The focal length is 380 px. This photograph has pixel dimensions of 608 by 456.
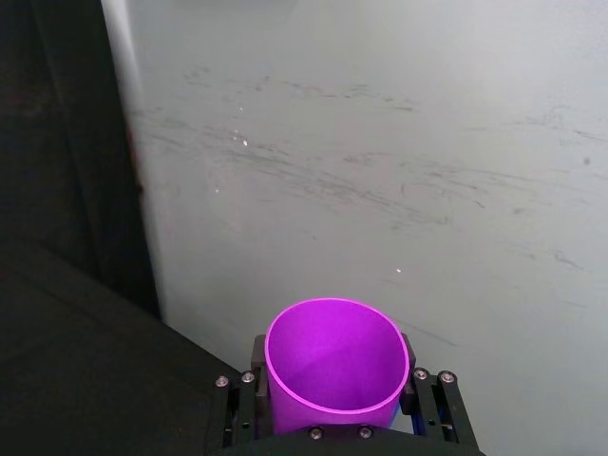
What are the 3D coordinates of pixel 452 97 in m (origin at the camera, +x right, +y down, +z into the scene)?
(0.177, -0.156, 0.442)

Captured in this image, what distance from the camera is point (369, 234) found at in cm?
57.7

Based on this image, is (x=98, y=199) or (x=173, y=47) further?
(x=98, y=199)

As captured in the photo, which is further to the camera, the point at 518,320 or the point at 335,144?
the point at 335,144

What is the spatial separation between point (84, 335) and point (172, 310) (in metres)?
0.61

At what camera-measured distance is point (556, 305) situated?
17.70 inches

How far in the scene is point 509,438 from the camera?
554 mm

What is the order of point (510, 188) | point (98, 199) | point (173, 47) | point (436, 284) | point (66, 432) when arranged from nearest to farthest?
point (66, 432) → point (510, 188) → point (436, 284) → point (173, 47) → point (98, 199)

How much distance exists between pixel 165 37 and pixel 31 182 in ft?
1.23

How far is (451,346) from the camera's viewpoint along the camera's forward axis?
558mm

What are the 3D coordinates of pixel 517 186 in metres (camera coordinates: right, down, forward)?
(0.248, -0.049, 0.432)

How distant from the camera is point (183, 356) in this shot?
1.476 ft

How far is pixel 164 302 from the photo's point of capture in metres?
1.08

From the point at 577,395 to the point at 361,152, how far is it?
0.42 m

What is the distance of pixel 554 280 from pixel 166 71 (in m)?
0.74

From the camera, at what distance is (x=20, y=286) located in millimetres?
559

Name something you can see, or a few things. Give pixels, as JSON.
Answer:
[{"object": "purple cup", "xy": [332, 361]}]

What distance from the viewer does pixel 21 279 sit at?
573 mm
